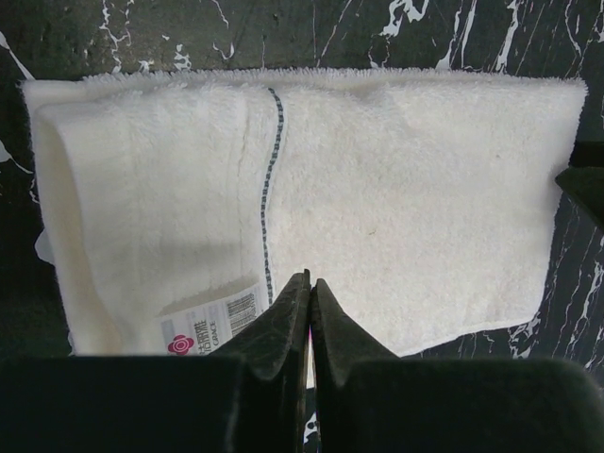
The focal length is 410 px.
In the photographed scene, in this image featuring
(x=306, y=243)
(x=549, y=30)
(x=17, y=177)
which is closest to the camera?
(x=17, y=177)

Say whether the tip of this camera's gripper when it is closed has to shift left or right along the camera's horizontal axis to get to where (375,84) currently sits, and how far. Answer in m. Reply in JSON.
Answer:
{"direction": "right", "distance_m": 0.031}

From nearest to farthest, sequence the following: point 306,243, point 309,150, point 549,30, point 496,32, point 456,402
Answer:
point 456,402
point 309,150
point 306,243
point 496,32
point 549,30

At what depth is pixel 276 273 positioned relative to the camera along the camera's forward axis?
7.14 inches

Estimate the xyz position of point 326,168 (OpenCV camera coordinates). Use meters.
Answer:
(0.010, -0.025, 0.174)

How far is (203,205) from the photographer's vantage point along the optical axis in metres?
0.151

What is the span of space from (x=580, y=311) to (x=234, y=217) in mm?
397

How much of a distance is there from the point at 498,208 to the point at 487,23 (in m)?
0.105

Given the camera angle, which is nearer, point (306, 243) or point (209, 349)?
point (209, 349)

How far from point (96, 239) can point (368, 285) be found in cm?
13.1

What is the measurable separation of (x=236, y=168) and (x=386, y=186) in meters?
0.078

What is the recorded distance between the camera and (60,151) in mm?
126

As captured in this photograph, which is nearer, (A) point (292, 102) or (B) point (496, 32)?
(A) point (292, 102)

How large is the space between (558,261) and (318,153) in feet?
0.915

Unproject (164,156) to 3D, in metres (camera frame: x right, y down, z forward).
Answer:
(-0.045, -0.023, 0.137)

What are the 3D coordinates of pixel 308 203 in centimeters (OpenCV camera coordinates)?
(0.3, -1.0, 17.9)

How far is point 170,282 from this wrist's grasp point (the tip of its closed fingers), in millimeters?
52

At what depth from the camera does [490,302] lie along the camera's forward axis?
0.271m

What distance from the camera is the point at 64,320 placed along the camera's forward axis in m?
0.155

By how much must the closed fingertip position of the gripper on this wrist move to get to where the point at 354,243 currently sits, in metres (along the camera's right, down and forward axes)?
(0.023, -0.012, 0.051)

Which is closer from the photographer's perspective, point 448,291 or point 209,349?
point 209,349

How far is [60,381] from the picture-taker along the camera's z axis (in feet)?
0.110

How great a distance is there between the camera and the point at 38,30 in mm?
126

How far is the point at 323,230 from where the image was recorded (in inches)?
7.42

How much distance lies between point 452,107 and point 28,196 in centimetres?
18.3

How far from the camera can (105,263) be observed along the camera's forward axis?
14.1 centimetres

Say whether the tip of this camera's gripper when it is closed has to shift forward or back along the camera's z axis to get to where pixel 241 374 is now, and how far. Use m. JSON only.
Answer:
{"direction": "back", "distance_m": 0.111}
